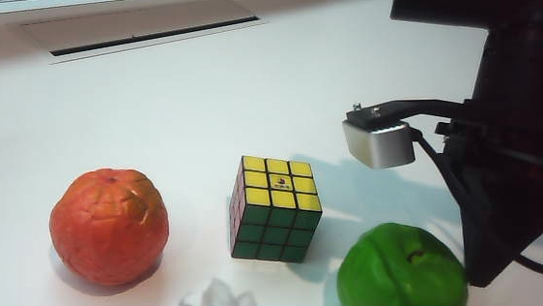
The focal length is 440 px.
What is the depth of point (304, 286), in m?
0.331
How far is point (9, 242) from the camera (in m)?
0.311
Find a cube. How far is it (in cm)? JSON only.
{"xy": [275, 208], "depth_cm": 31.0}
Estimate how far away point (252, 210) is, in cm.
30.9
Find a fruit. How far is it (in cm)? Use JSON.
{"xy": [108, 223], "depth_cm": 26.0}
